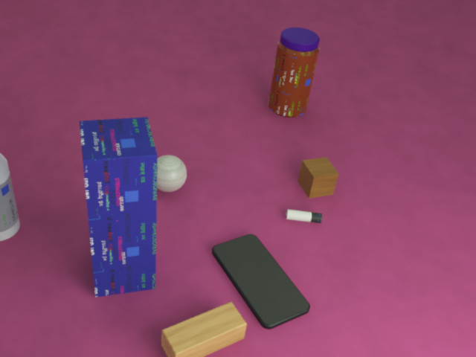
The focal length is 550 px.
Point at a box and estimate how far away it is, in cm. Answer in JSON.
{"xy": [120, 203], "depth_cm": 57.4}
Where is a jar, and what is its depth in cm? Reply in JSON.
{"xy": [293, 71], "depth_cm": 94.4}
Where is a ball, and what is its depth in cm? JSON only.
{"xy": [170, 173], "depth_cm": 78.1}
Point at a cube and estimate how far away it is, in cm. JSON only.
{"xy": [317, 177], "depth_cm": 81.5}
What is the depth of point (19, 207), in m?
0.761
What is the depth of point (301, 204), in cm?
82.7
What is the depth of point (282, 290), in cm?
68.5
